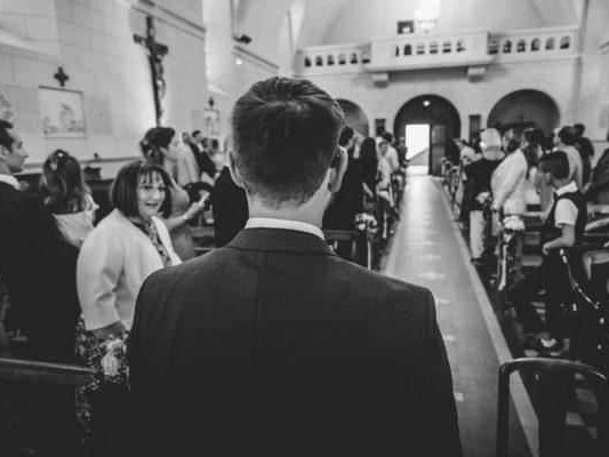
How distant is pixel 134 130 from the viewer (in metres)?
8.72

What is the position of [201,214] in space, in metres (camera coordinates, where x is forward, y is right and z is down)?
(5.62, -1.29, -0.18)

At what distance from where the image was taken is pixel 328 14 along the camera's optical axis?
68.3 feet

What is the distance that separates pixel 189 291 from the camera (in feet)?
2.98

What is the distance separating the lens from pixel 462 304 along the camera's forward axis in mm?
5424

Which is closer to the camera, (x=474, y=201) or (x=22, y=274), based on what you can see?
(x=22, y=274)

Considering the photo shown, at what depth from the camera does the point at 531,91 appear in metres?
19.2

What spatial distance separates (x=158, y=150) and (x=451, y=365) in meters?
3.61

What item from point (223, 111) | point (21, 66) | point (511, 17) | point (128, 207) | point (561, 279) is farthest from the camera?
point (511, 17)

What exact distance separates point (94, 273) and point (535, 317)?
3749 mm

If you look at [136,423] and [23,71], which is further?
[23,71]

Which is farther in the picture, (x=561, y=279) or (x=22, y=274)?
(x=561, y=279)

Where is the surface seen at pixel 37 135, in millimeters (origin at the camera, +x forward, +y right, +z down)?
(6261, -3715, -1294)

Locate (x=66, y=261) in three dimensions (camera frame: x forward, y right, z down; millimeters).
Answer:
(2691, -1420, 195)

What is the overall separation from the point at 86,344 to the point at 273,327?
1.94 meters

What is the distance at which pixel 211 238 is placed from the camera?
5.89 m

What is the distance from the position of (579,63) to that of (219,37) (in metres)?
13.9

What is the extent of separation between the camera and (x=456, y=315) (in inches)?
201

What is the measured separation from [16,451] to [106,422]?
145cm

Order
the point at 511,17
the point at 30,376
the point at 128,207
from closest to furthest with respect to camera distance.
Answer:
1. the point at 30,376
2. the point at 128,207
3. the point at 511,17

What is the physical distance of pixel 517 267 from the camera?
493cm

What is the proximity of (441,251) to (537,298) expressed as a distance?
2783mm

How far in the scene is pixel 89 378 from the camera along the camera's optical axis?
1767 mm
